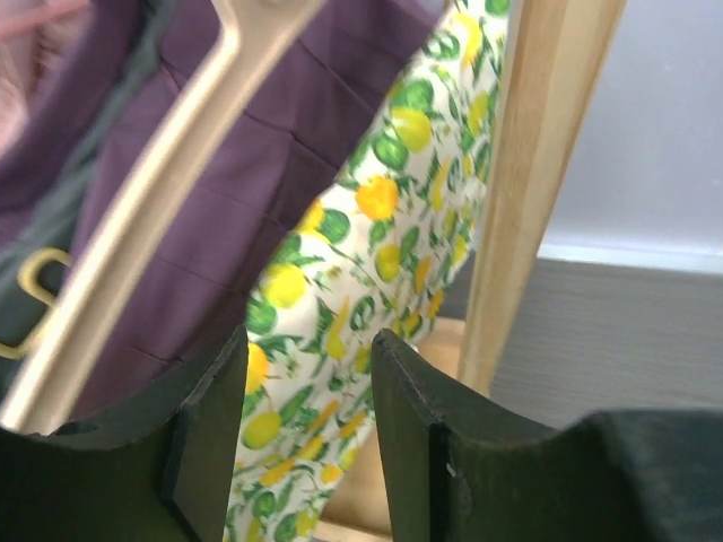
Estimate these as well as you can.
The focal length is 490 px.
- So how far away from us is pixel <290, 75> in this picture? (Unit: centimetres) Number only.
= 24.1
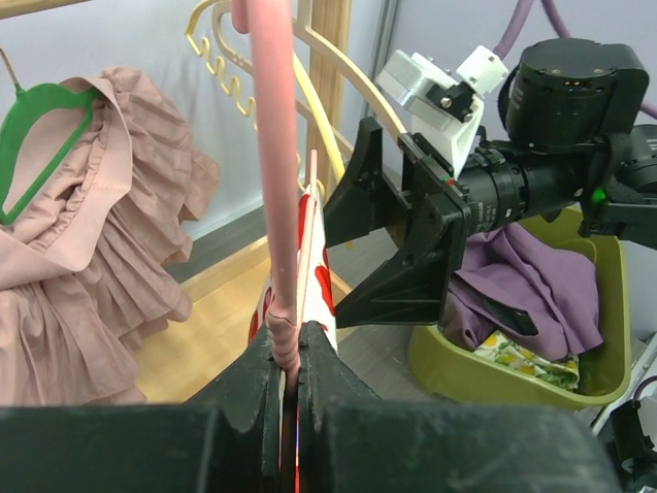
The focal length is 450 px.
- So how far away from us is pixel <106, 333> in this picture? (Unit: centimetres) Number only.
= 43.1
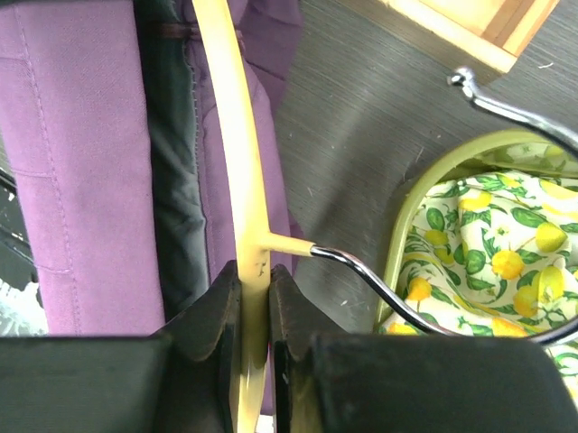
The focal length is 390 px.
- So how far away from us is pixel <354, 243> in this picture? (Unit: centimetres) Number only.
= 41.6
